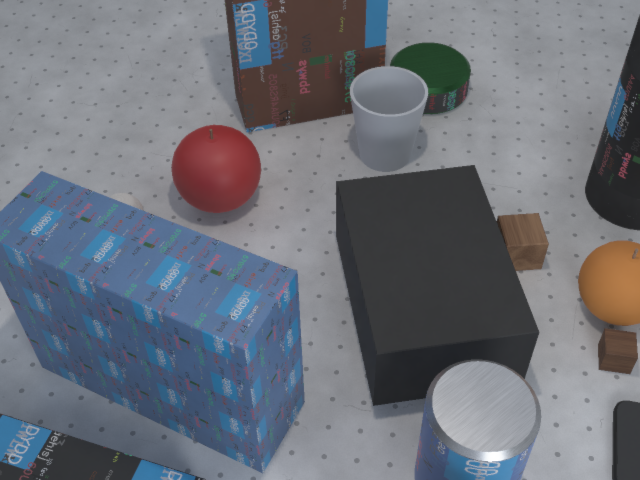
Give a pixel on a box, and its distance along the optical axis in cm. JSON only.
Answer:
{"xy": [156, 316], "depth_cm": 53.1}

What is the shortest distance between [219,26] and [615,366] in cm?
59.4

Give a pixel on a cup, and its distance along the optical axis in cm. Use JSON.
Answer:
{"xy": [387, 131], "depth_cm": 78.8}

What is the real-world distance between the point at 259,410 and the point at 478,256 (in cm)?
21.8

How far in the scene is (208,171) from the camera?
2.465 feet

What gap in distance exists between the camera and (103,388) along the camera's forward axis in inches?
26.16

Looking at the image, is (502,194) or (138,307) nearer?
(138,307)

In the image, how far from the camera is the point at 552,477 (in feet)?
2.063

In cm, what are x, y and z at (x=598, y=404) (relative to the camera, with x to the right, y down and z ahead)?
(21.9, 12.9, 66.8)

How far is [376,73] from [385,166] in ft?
0.295

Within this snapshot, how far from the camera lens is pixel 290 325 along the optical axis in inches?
22.50

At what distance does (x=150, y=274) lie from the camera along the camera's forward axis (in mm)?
545

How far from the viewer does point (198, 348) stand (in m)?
0.535

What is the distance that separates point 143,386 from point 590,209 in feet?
1.464

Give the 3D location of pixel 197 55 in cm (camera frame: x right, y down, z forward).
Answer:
(-13.9, -21.0, 96.6)

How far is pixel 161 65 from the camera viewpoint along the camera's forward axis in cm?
95.5

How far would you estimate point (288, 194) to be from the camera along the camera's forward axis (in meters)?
0.821

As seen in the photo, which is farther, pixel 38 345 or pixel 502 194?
pixel 502 194
